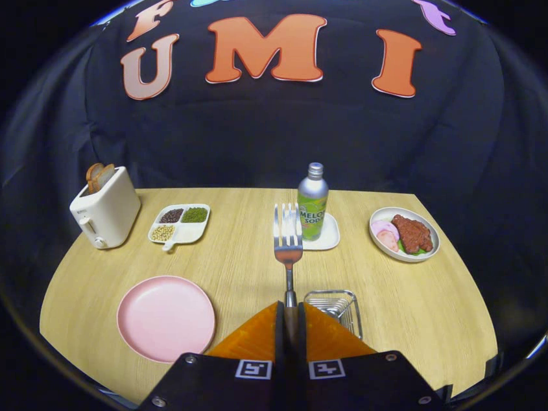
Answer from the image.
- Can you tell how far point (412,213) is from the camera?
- 48.6 centimetres
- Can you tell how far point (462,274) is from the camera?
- 32.2 centimetres
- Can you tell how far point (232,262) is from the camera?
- 42.9 centimetres
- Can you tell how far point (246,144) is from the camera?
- 68.2 centimetres
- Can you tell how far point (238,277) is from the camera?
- 39.4 centimetres
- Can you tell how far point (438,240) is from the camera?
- 38.6 centimetres
